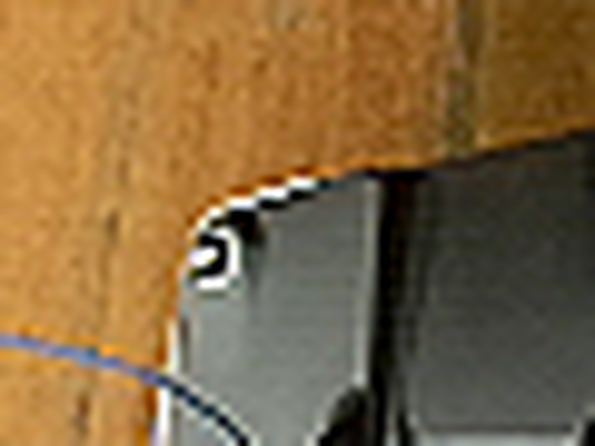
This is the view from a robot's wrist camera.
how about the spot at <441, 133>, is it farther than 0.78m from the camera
yes
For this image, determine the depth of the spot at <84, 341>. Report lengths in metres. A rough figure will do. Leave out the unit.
1.4
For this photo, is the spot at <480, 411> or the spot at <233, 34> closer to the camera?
spot at <480, 411>
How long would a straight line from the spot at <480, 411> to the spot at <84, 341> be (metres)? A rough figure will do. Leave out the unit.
0.9
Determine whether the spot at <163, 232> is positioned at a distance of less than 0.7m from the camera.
no
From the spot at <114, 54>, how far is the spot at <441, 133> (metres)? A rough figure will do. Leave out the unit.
0.7
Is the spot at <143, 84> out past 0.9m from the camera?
yes
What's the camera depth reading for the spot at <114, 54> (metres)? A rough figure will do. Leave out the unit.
1.5
